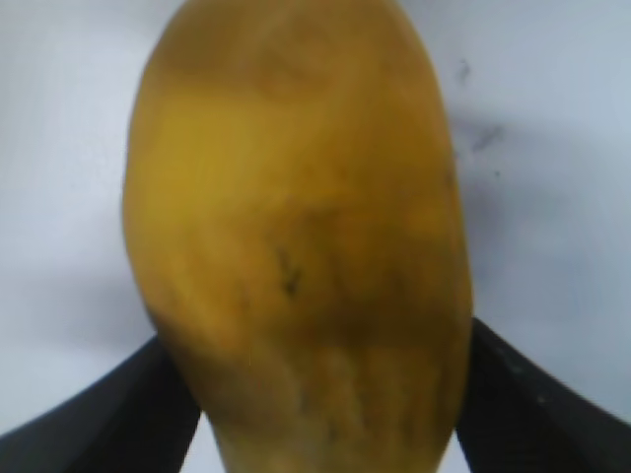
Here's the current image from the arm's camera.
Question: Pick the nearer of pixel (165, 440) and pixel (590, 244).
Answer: pixel (165, 440)

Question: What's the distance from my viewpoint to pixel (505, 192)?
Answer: about 131 mm

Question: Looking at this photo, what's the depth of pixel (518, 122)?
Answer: about 125 mm

